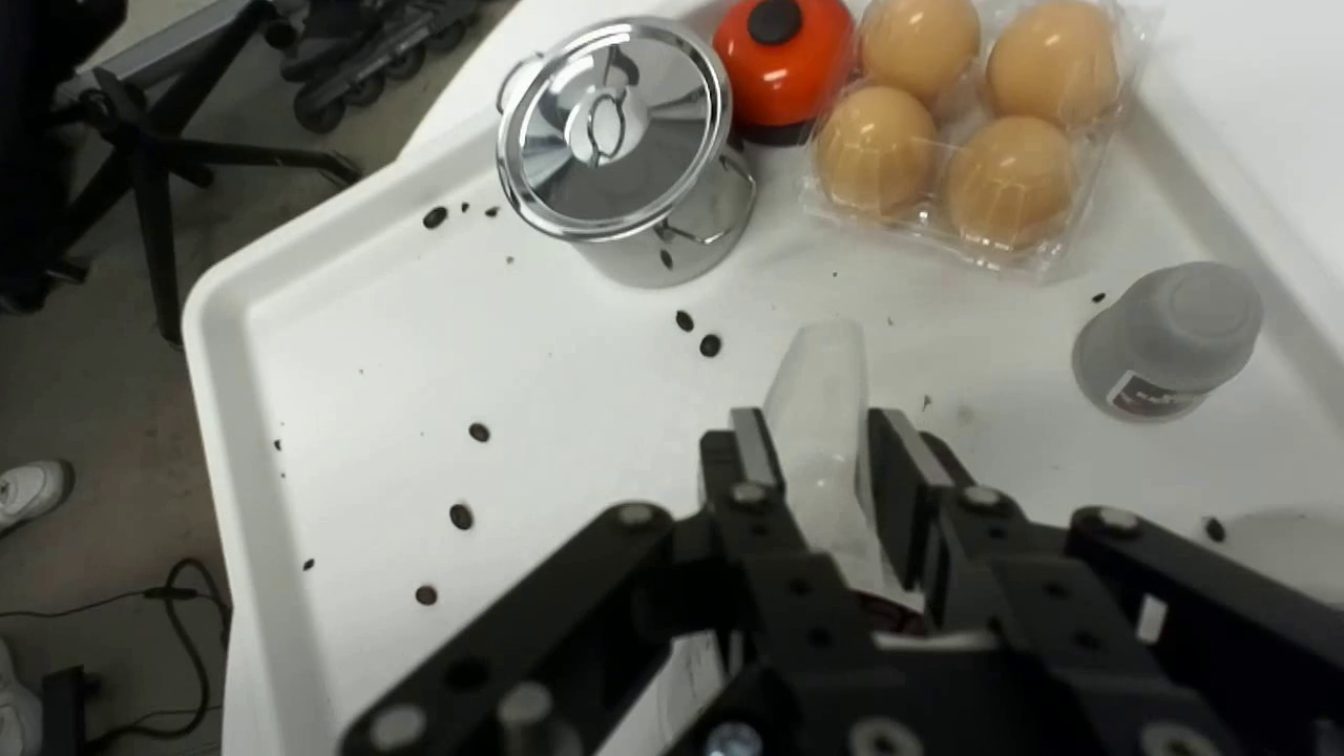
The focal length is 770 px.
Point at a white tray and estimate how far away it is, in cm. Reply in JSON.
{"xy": [380, 337], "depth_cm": 39.4}
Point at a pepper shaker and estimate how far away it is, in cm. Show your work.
Location: (1163, 348)
Opposite edges: (1128, 289), (1211, 389)
Span in the image = √((1211 − 1128)² + (389 − 289)²) = 130 px
Real span ≈ 3.8 cm
Depth = focal length × real span ÷ span in the image = 770 × 3.8 ÷ 130 = 22.5 cm
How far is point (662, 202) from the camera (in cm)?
28.4
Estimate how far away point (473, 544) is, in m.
0.353
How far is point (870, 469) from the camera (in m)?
0.166
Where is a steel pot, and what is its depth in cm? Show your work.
Location: (627, 180)
Opposite edges: (504, 190), (729, 129)
Span in the image = √((729 − 504)² + (190 − 129)²) = 233 px
Real span ≈ 9.3 cm
Depth = focal length × real span ÷ span in the image = 770 × 9.3 ÷ 233 = 30.7 cm
